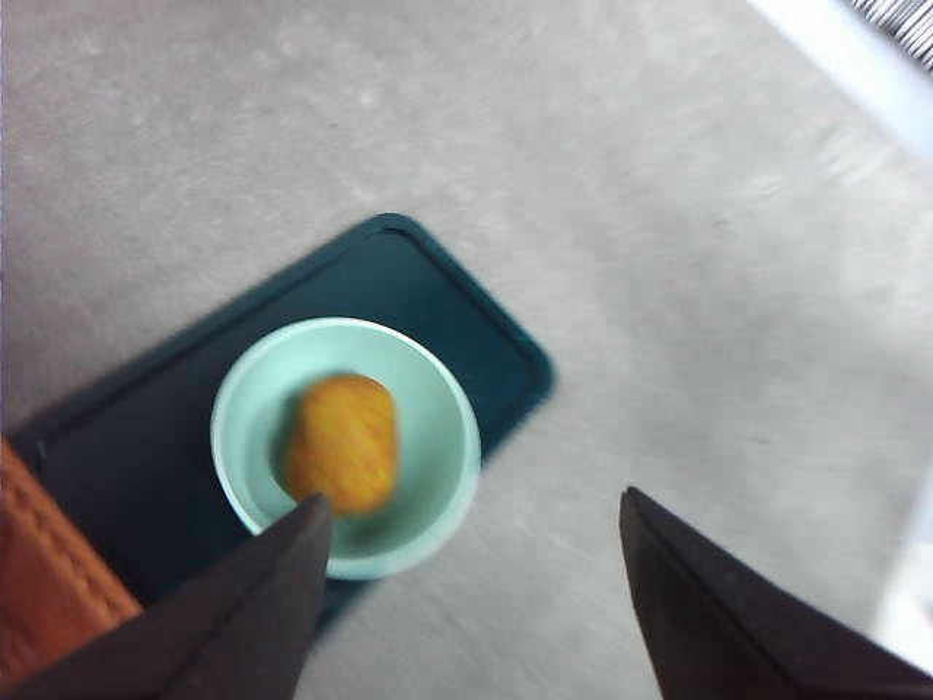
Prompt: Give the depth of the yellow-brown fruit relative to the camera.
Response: 320 mm

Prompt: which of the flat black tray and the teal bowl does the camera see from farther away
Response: the flat black tray

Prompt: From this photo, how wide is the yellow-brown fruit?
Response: 55 mm

